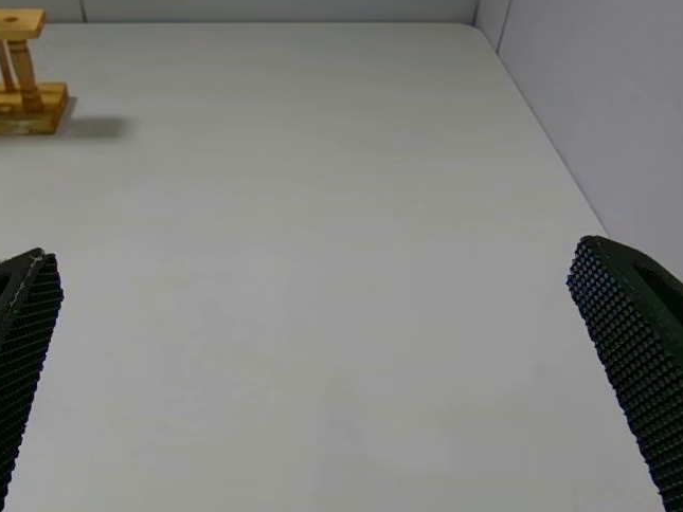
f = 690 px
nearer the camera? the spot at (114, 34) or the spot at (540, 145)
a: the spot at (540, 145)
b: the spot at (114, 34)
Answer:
a: the spot at (540, 145)
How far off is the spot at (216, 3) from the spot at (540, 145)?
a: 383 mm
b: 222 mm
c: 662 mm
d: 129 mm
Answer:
a: 383 mm
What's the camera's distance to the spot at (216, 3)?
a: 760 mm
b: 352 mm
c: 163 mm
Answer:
a: 760 mm
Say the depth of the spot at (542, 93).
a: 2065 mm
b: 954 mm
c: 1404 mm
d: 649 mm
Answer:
d: 649 mm
